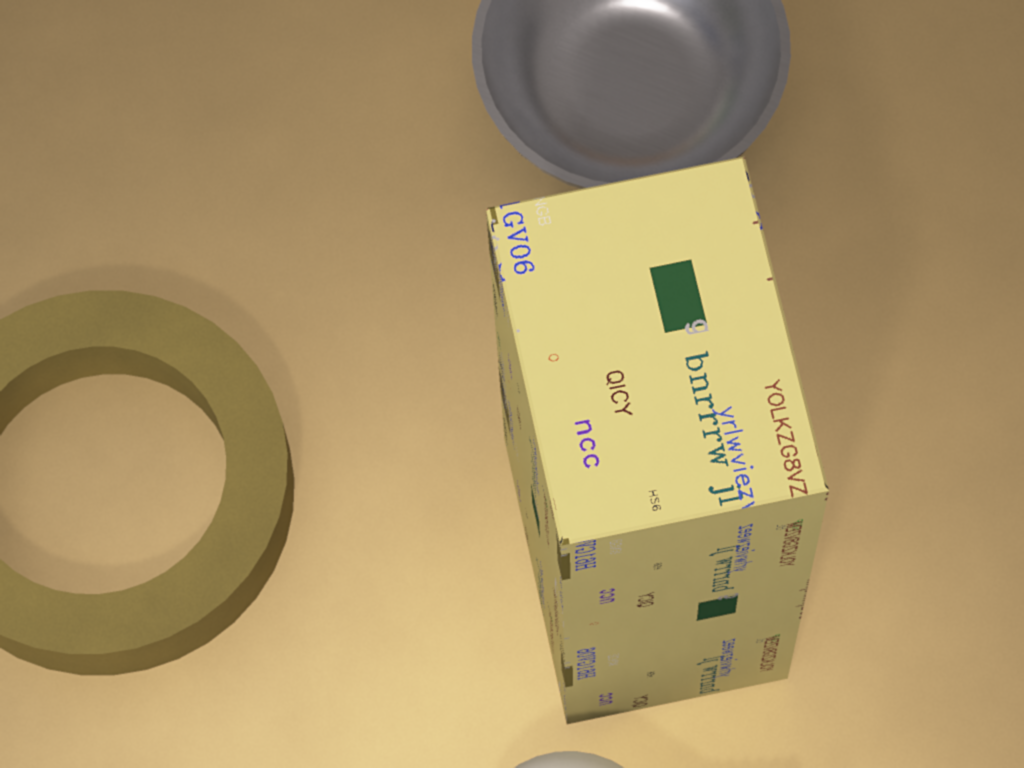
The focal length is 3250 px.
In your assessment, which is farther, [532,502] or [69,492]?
[69,492]

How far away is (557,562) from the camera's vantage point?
2.646 ft

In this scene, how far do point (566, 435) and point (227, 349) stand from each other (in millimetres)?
201

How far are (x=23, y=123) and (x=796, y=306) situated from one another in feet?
0.81

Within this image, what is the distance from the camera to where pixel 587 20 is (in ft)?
3.33

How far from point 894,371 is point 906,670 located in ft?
0.30

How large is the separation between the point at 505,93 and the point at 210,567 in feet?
0.57

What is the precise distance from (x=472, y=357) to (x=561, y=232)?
0.602ft

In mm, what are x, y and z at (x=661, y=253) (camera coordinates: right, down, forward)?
(37, -32, 799)

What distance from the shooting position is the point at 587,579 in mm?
807

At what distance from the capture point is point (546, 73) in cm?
100.8

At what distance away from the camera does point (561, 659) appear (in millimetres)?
891

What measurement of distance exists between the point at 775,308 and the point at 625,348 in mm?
38

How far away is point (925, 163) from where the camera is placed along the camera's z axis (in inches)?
39.35

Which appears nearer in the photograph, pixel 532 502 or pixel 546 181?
pixel 532 502

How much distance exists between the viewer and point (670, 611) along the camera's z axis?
850 millimetres

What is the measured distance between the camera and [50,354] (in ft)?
3.15

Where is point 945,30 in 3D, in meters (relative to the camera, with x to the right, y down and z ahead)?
(0.135, -0.110, 1.015)

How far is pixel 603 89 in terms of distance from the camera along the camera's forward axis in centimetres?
100.6

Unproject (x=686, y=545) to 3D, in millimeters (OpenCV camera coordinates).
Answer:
(43, 40, 797)

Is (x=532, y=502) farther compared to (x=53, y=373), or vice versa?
(x=53, y=373)
